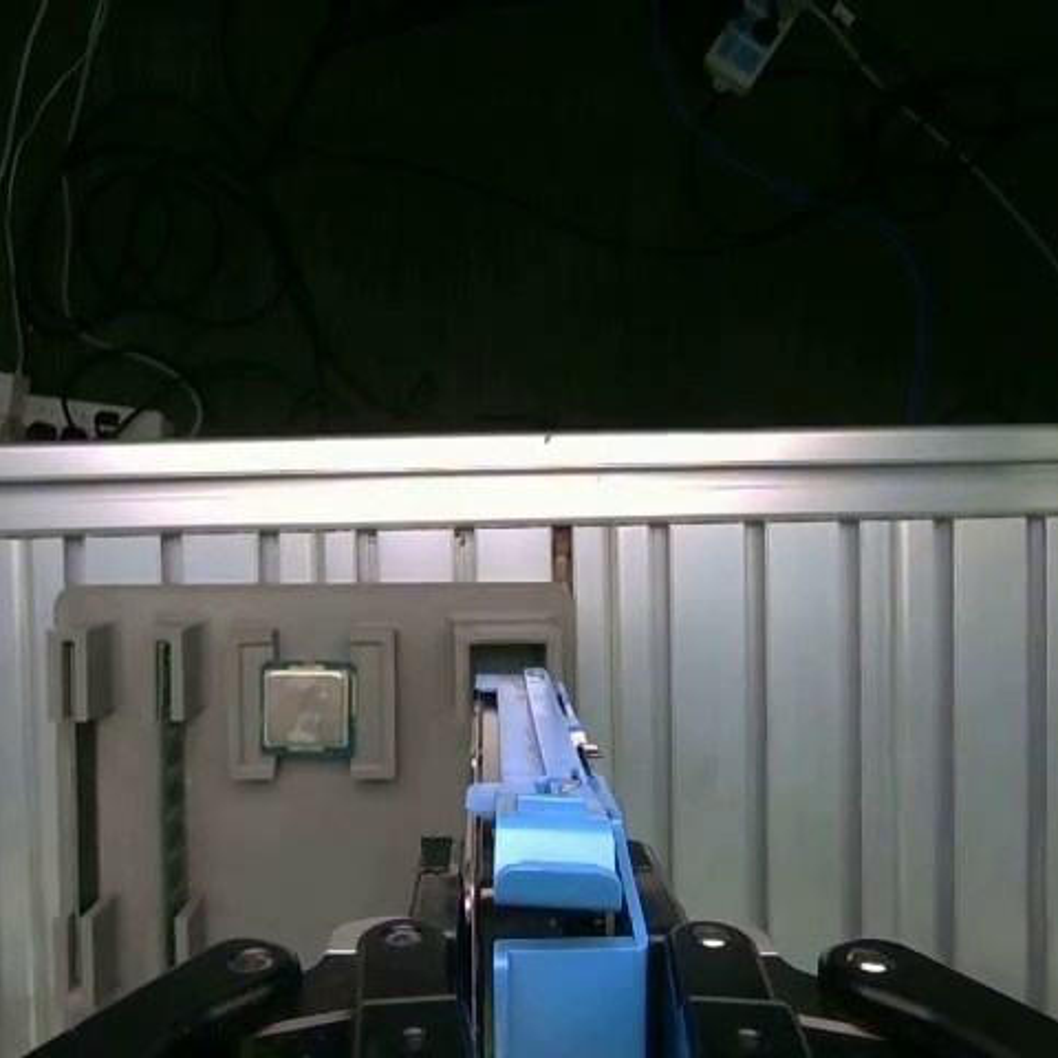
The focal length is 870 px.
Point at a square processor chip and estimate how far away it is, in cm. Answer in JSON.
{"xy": [307, 708], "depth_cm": 33.7}
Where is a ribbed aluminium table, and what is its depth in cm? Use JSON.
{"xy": [887, 730], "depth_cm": 36.5}
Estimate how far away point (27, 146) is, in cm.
118.3
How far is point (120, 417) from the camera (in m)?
1.168
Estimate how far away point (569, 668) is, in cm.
35.3
